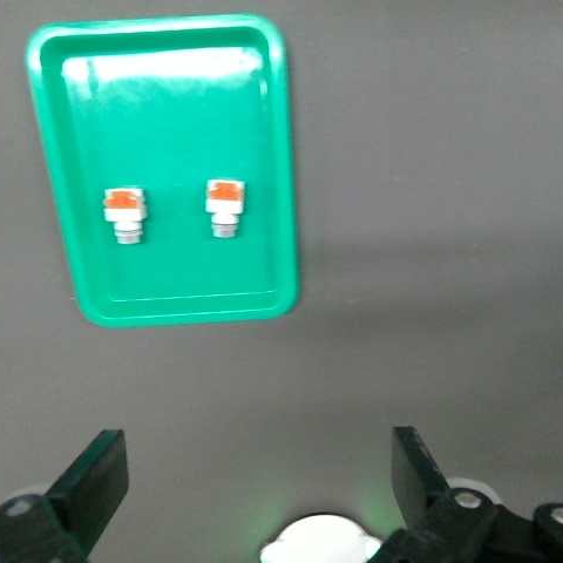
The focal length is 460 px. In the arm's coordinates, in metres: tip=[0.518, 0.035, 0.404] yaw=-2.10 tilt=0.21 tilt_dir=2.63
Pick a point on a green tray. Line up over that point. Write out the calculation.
Green tray: pixel (164, 106)
Spot straight below the gripper: (279, 244)
Gap right in the image ~ -0.124 m
Gap up in the image ~ 0.157 m
Image right, in the arm's axes = (cos(yaw), sin(yaw)) = (cos(-2.10), sin(-2.10)) = (-0.505, -0.863)
Image up, in the arm's axes = (-sin(yaw), cos(yaw)) = (0.863, -0.505)
Move = gap right * image right + gap up * image up = -0.124 * (-0.505, -0.863) + 0.157 * (0.863, -0.505) = (0.198, 0.028) m
Target = tip + move = (0.518, 0.035) + (0.198, 0.028) = (0.716, 0.063) m
Length of the move = sqrt(0.198**2 + 0.028**2) = 0.200 m
Lined up before moving (within 0.02 m)? 0.200 >= 0.02, so no
